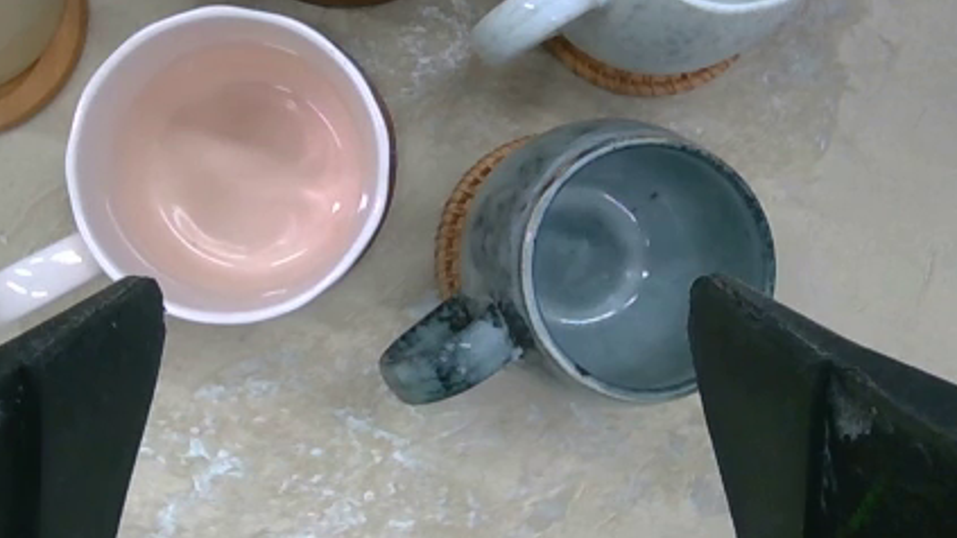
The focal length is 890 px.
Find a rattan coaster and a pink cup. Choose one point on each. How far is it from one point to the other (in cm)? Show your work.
Rattan coaster: at (1, 107), depth ≈ 32.2 cm
Pink cup: at (227, 161), depth ≈ 33.0 cm
Difference across the image ≈ 8.3 cm
Depth difference = 33.0 - 32.2 = 0.8 cm
Straight-line distance = √(difference across the image² + depth difference²) = √(8.3² + 0.8²) = 8.3 cm
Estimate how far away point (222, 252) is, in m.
0.332
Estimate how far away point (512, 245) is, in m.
0.263
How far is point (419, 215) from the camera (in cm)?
35.0
